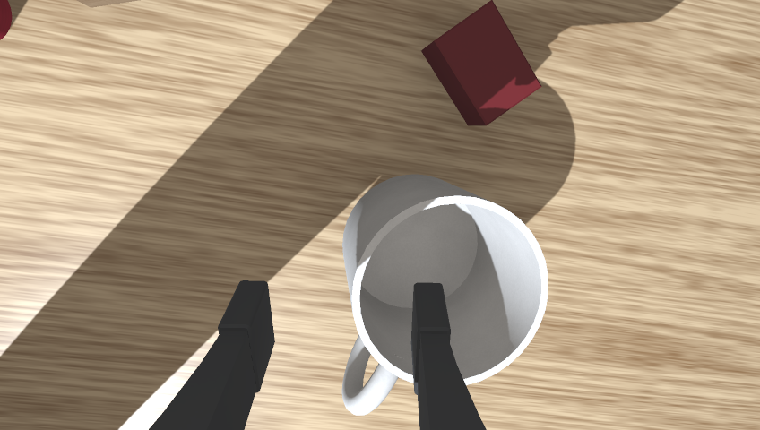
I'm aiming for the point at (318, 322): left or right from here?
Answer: left
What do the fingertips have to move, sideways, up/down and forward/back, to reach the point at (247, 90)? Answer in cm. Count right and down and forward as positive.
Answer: [-5.8, -2.3, +14.4]
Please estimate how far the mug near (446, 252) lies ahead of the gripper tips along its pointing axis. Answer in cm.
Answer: 13.0
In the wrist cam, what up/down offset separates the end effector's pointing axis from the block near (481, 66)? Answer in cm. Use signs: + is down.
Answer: -3.6
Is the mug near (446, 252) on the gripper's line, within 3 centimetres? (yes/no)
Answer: No
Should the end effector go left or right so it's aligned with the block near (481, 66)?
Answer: right
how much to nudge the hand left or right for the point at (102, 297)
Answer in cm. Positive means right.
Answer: -13.5
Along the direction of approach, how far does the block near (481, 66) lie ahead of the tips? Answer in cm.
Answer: 13.2
